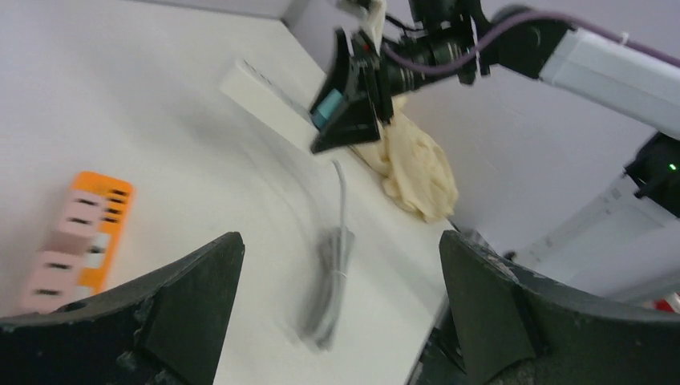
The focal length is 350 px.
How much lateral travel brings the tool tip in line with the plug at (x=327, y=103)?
1.7 centimeters left, more or less.
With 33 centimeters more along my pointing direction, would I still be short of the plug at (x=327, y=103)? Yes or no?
No.
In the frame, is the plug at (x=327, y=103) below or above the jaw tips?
The plug at (x=327, y=103) appears above the jaw tips in the frame.
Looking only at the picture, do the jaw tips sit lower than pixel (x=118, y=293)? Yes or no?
No.
